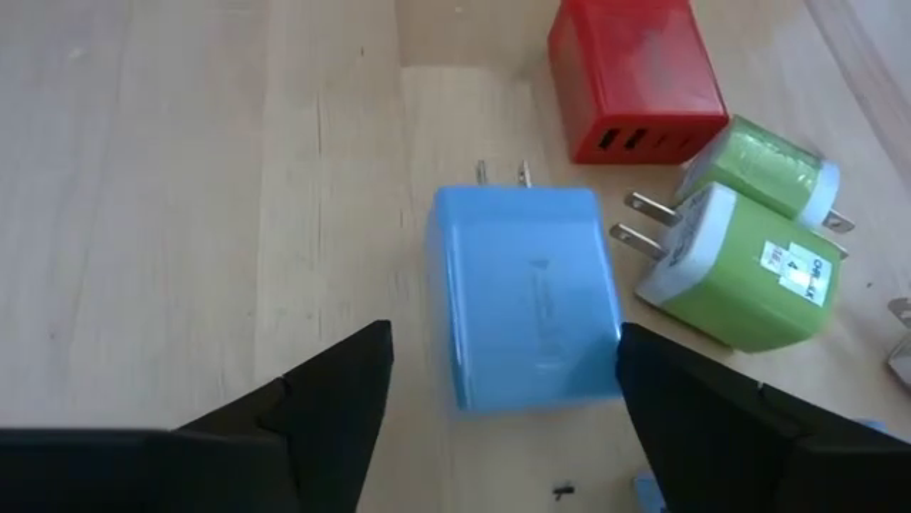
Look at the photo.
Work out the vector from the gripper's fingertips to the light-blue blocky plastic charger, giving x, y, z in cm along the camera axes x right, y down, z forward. (0.4, -1.6, 0.0)
